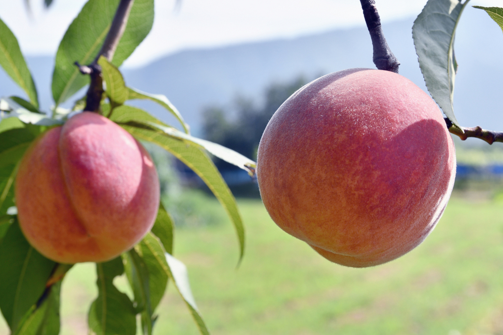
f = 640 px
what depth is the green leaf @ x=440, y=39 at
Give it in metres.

0.24 m.

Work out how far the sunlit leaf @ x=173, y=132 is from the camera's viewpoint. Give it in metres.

About 0.36 m.

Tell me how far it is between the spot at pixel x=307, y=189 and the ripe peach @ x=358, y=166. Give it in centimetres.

2 cm

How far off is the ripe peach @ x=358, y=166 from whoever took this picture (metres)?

Close to 0.24 m.

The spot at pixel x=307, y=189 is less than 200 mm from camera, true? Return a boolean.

false

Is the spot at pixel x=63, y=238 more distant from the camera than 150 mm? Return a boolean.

true

